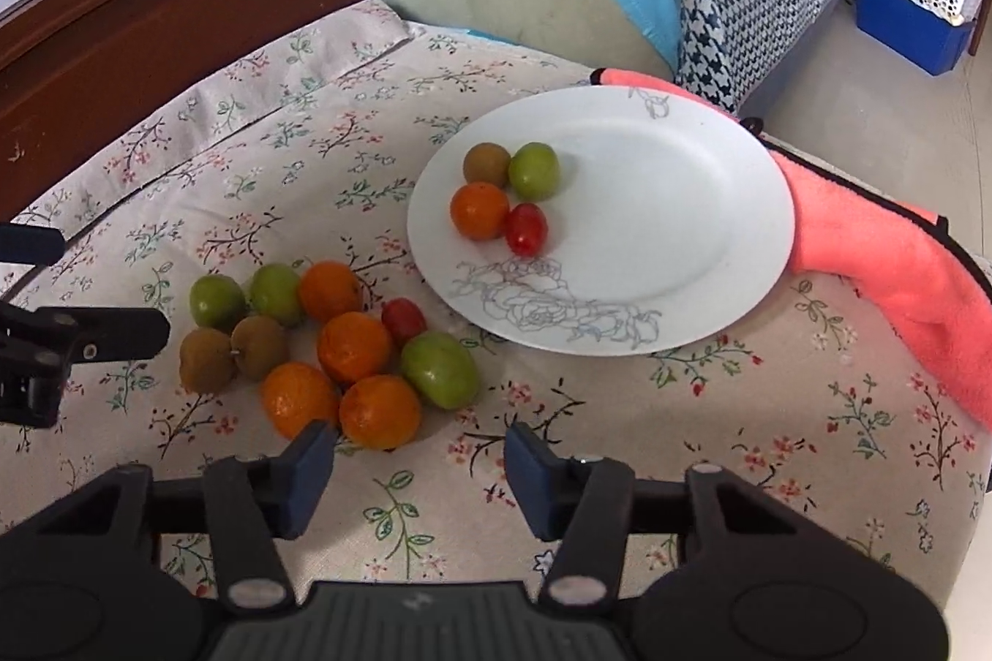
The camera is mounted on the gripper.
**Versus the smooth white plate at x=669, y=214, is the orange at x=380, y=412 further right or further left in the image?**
Left.

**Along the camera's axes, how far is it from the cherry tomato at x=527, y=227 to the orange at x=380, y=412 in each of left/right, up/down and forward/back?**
Left by 2.6in, down by 3.1in and back by 2.2in.

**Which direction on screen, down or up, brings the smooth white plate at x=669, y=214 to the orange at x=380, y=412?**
Down.

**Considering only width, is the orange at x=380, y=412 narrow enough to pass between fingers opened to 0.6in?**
No.

